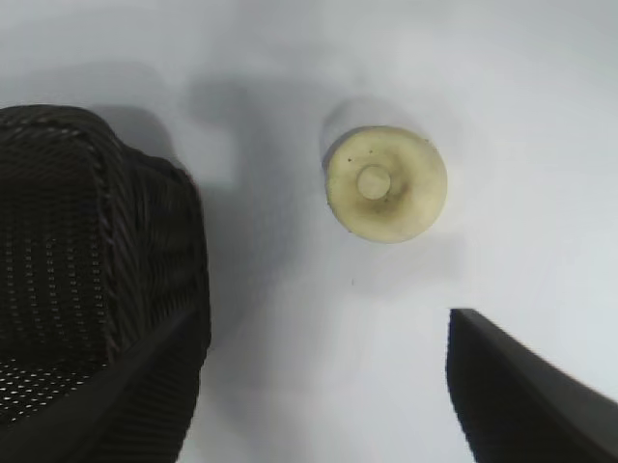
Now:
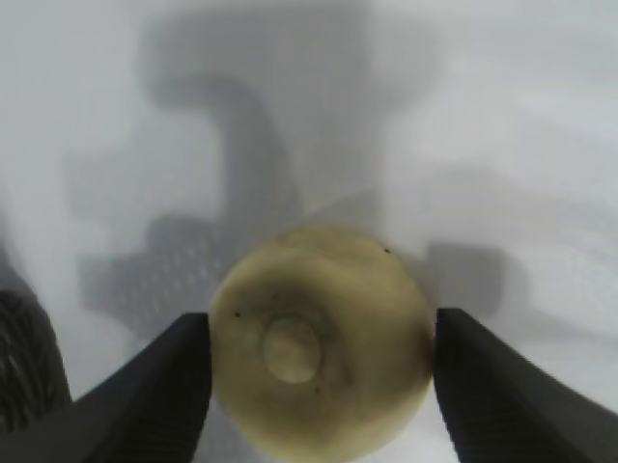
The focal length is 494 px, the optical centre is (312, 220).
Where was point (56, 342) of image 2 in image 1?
[202, 204]
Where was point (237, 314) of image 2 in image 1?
[349, 160]
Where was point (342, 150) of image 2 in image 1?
[403, 90]
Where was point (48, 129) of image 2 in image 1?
[216, 71]
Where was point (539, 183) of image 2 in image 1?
[508, 110]
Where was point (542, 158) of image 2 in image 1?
[510, 97]
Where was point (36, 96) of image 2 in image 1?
[210, 50]
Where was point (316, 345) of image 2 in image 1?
[388, 178]
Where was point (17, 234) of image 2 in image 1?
[184, 136]
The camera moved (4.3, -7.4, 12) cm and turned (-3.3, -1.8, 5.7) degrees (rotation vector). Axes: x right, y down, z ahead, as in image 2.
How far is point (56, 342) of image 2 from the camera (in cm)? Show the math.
Same point in image 1: (202, 204)
Lens distortion: small
Without the rotation = (202, 204) rotated by (3.3, 1.8, -5.7) degrees = (215, 186)
Disparity in x = 215 − 56 = 159 px
Pixels from centre = 215 − 312 = -97 px
Depth = (focal length × move right − pixels from centre × move ahead) ÷ disparity = (494 × 4.3 − (-97) × 12) ÷ 159 = (2124.2 − (-1164)) ÷ 159 = 3288.2 ÷ 159 = 20.7 cm
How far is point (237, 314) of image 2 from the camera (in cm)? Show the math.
Same point in image 1: (349, 160)
Lens distortion: small
Without the rotation = (349, 160) rotated by (3.3, 1.8, -5.7) degrees = (357, 127)
Disparity in y = 127 − 314 = -187 px
Pixels from centre = 127 − 220 = -93 px
Depth = (focal length × move down − pixels from centre × move ahead) ÷ disparity = (494 × (-7.4) − (-93) × 12) ÷ (-187) = (-3655.6 − (-1116)) ÷ (-187) = -2539.6 ÷ (-187) = 13.6 cm
